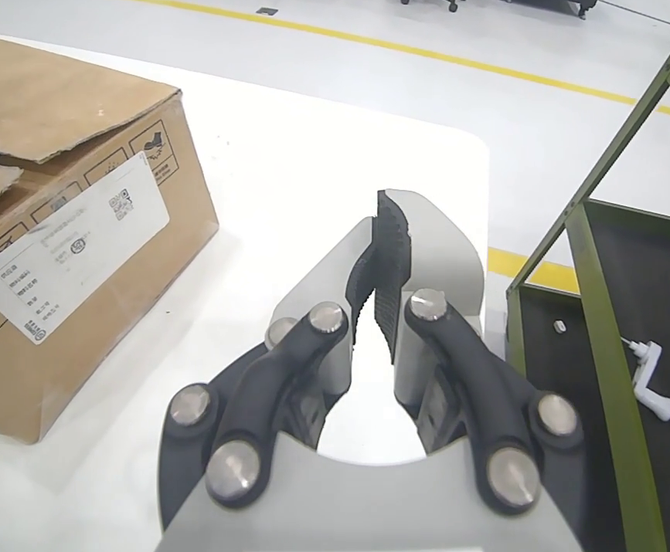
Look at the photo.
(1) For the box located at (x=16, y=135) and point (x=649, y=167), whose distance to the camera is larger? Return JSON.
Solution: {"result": "point (x=649, y=167)"}
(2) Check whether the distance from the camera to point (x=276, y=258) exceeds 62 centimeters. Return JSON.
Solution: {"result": false}
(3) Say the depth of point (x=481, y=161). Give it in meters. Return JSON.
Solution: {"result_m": 0.496}
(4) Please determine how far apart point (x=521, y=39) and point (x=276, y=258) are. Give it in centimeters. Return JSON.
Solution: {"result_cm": 272.7}
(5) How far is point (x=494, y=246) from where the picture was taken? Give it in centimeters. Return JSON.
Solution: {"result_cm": 120.5}
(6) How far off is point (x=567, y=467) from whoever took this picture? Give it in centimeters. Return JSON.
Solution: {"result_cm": 6.2}
